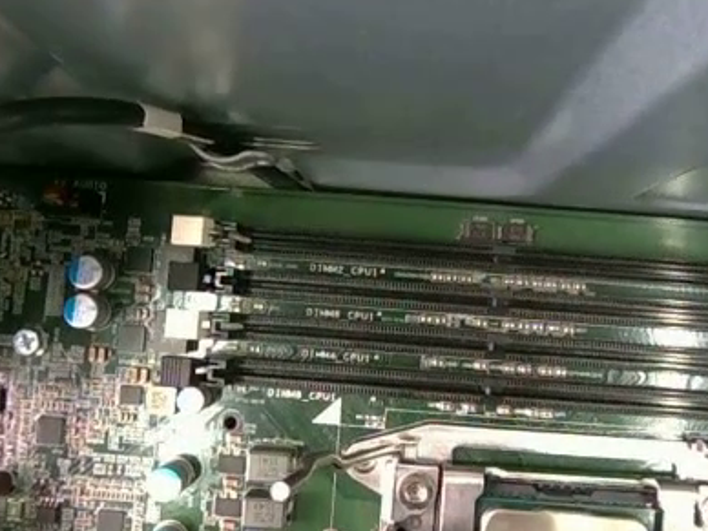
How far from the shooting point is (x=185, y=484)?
6.52 inches

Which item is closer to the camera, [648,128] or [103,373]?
[648,128]

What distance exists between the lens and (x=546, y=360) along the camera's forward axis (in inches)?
6.61

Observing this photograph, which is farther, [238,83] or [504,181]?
[504,181]

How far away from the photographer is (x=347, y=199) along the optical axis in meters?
0.173

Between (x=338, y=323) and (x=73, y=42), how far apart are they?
0.294 ft

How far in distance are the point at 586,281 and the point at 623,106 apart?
0.250 feet

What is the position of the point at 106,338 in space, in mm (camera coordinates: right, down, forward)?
(-59, 18, 175)

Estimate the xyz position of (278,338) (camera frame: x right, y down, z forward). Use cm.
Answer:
(-1.8, 1.7, 17.0)

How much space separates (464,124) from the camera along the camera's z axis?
12.6 centimetres

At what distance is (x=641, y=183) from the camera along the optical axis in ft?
0.472

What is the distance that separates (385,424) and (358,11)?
0.109m

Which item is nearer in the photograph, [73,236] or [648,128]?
[648,128]

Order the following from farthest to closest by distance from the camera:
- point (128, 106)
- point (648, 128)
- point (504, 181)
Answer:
point (504, 181) → point (128, 106) → point (648, 128)

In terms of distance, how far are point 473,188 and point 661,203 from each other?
0.043 metres

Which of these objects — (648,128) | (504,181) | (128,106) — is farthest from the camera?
(504,181)

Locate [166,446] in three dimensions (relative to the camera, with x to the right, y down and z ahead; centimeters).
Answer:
(-4.4, 4.3, 17.2)

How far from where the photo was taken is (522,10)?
79mm

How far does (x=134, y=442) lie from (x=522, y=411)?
9.2cm

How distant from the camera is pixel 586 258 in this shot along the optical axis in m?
0.168

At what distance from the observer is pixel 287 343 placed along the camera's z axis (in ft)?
0.560

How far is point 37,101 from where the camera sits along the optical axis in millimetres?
118

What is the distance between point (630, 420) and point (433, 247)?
0.062 meters
